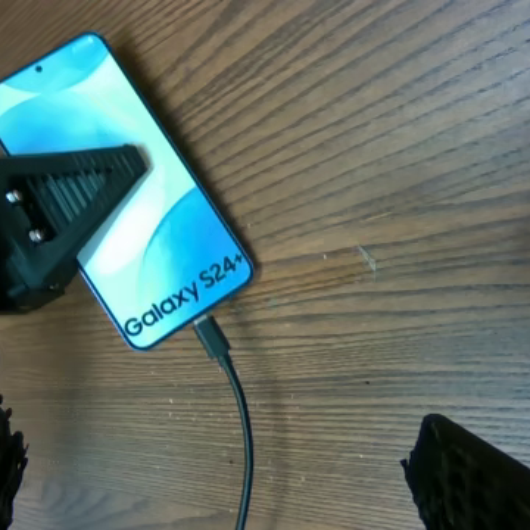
Operator check: the phone left or right of TCP?
It's left for the phone.

find the forward offset of the phone from the fingertips along the gripper's axis
(in centimetres)
Close to 15.1 centimeters.

